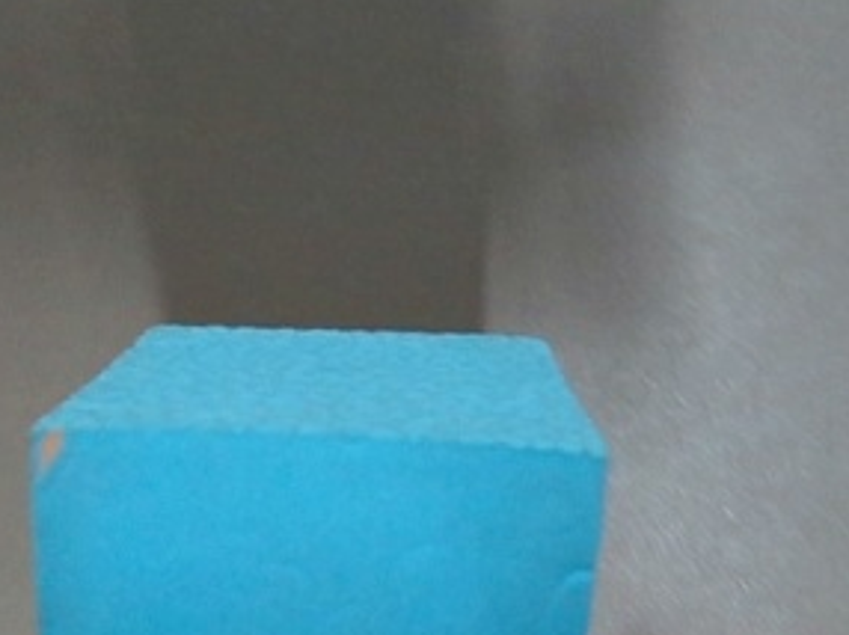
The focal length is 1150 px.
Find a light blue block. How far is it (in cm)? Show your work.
Location: (316, 544)
Opposite edges: (43, 621), (586, 621)
Size in the image = 586 - 43 = 543 px
Real size ≈ 5.5 cm
Distance = focal length · real size / size in the image = 1150 · 5.5 / 543 = 11.6 cm
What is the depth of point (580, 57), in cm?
21.4
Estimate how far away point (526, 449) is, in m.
0.114
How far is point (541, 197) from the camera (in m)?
0.218
